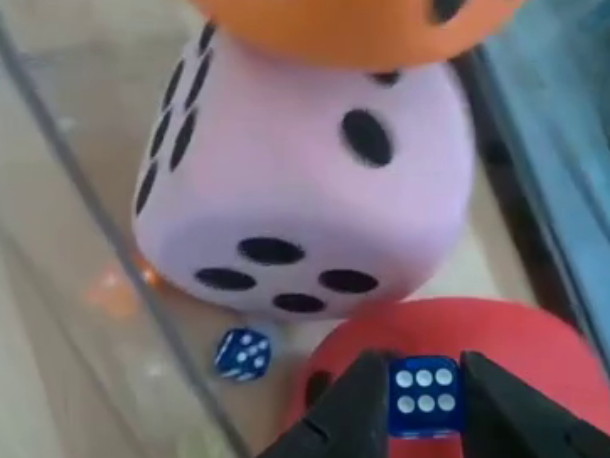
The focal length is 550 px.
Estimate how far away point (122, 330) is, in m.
0.166
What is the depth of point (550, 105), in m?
2.093
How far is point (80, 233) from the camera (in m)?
0.167
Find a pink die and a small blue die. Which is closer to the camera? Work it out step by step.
Pink die: at (302, 194), depth: about 12.9 cm
Small blue die: at (425, 416), depth: about 9.6 cm
Depths: 9.6 < 12.9
Closer: small blue die
